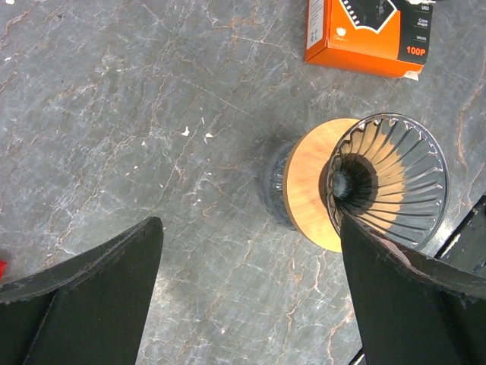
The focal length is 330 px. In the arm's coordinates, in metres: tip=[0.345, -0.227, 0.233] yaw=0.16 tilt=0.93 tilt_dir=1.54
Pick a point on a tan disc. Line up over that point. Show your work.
Tan disc: at (307, 190)
Where the gripper would land: (201, 205)
Gap right in the image ≈ 0.081 m
Gap up in the image ≈ 0.016 m
Image right, in the arm's axes = (cos(yaw), sin(yaw)) = (cos(0.16), sin(0.16)) = (0.987, 0.159)
Image up, in the arm's axes = (-sin(yaw), cos(yaw)) = (-0.159, 0.987)
Move = gap right × image right + gap up × image up = 0.081 × (0.987, 0.159) + 0.016 × (-0.159, 0.987) = (0.077, 0.029) m
Goal = tip + move = (0.345, -0.227) + (0.077, 0.029) = (0.422, -0.198) m
Distance to move = √(0.077² + 0.029²) = 0.082 m
Lined up before the move (within 0.02 m)? 0.082 ≥ 0.02, so no
